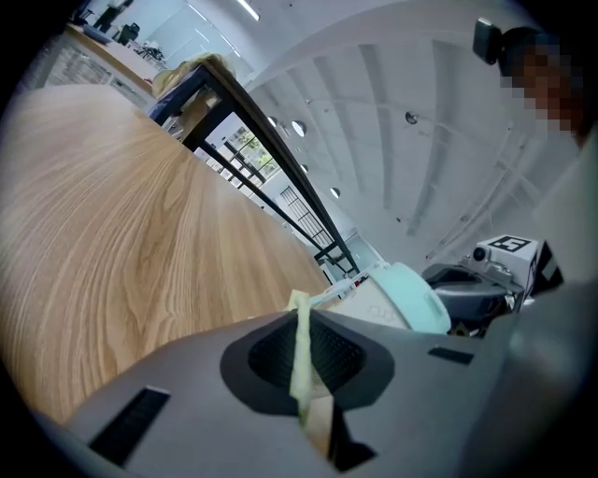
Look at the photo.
- In the actual world, the pale yellow cloth at (300, 359) is how far from point (273, 277)?
- ~0.8 ft
- Check whether the distance from the camera to the pale yellow cloth at (300, 359) is below 0.61 ft. (yes/no)
- yes
- How much is the distance from point (226, 257) to point (231, 275)?
- Looks like 0.1 ft.
